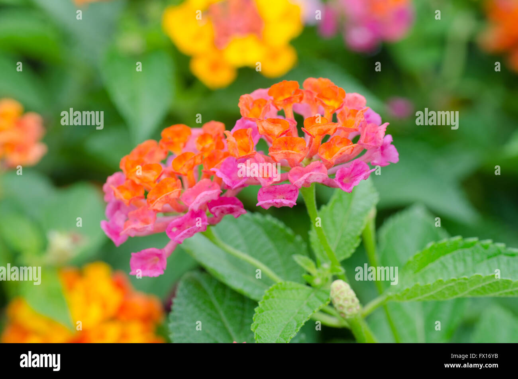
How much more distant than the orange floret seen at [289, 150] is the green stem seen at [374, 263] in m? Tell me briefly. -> Looks like 0.025 m.
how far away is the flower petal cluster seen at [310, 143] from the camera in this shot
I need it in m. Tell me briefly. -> Maybe 0.139 m.
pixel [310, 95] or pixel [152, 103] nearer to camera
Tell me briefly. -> pixel [310, 95]
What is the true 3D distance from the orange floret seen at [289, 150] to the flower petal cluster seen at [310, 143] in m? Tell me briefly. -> About 0.006 m apart.
